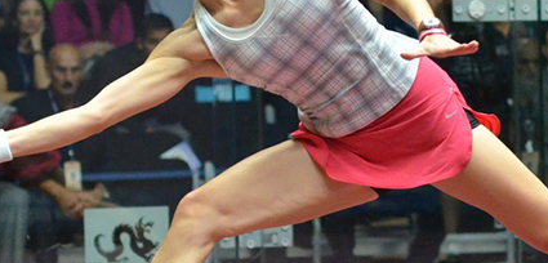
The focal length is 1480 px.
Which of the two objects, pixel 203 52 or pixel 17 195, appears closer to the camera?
pixel 203 52

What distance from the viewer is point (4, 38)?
276 inches

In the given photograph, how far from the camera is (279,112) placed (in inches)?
282

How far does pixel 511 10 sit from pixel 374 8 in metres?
0.72

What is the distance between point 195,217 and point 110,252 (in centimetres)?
296

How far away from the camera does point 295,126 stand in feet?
23.7

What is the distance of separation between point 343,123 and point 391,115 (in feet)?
0.46

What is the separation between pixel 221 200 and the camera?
419cm

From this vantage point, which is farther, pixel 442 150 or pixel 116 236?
pixel 116 236

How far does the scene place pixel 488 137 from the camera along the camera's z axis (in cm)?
436

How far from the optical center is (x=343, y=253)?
7.27 m

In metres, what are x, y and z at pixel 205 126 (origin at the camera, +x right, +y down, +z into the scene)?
(-0.33, -0.02, 7.14)

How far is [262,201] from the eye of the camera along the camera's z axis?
13.9 ft

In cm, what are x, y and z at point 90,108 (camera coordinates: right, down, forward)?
(-50, -6, 403)

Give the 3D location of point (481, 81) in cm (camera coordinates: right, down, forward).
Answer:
(103, -25, 732)

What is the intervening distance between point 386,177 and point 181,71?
0.67m

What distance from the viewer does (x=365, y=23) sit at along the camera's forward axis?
424cm

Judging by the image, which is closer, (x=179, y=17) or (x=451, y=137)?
(x=451, y=137)

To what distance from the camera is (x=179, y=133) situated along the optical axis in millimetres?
7150

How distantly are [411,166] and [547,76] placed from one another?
3245 mm

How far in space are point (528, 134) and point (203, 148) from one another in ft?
5.30
